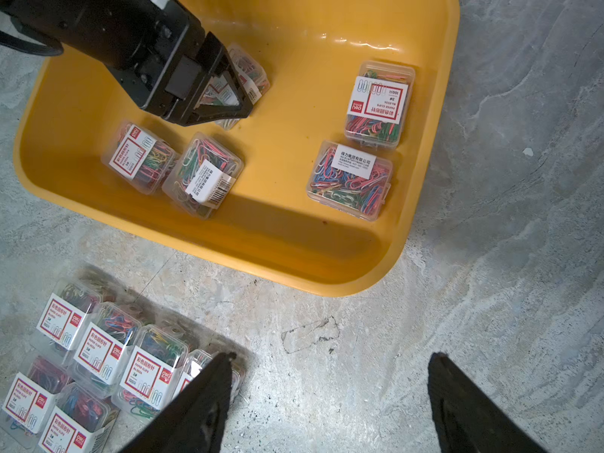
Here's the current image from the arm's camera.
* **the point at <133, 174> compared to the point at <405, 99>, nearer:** the point at <405, 99>
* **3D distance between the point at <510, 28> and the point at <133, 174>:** 0.40 metres
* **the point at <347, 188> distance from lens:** 0.22 metres
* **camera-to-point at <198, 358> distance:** 0.24 metres
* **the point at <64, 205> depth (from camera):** 0.23 metres
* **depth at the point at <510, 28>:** 0.23 metres
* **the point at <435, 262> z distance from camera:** 0.22 metres
